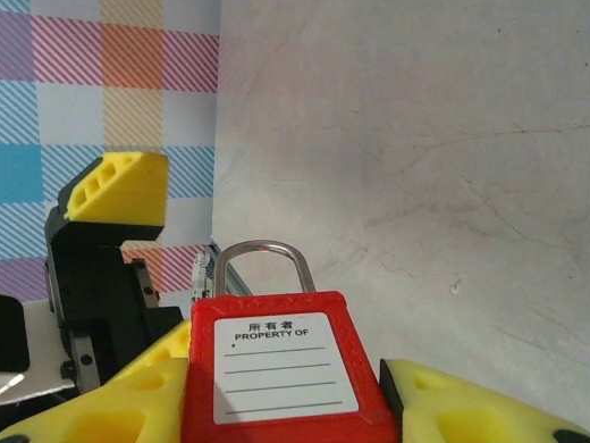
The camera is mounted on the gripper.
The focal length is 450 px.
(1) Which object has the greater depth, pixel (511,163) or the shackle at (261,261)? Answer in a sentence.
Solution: Comparing the shackle at (261,261) and pixel (511,163), the more distant object is the shackle at (261,261).
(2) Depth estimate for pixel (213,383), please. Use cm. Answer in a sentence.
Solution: Seen from the camera, pixel (213,383) lies at a depth of 8.6 centimeters.
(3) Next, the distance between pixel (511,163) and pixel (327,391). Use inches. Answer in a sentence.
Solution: In the real scene, pixel (511,163) and pixel (327,391) are separated by 7.0 inches, point to point.
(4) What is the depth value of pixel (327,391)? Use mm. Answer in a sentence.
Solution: In this image, the depth of pixel (327,391) is roughly 84 millimeters.
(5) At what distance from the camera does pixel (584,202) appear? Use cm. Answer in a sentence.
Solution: The estimated depth of pixel (584,202) from the camera is 18.8 centimeters.
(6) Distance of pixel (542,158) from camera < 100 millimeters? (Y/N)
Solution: N
